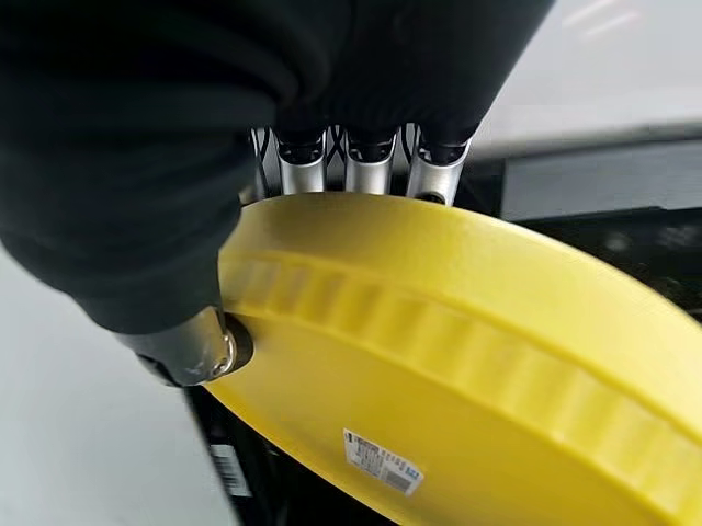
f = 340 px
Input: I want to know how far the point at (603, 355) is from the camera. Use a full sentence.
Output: From the lens, the point at (603, 355) is about 6.7 centimeters away.
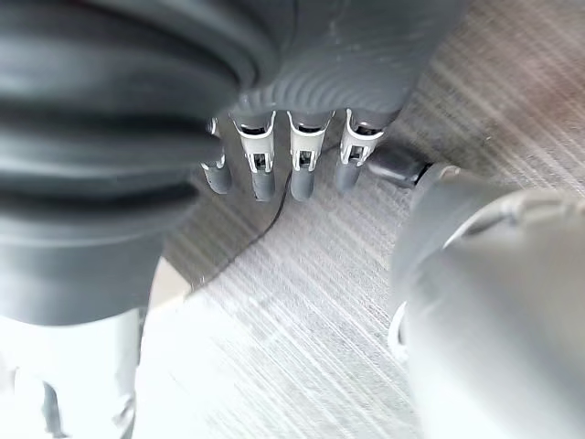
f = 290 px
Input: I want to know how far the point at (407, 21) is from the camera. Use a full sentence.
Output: From the lens, the point at (407, 21) is about 7.7 centimeters away.
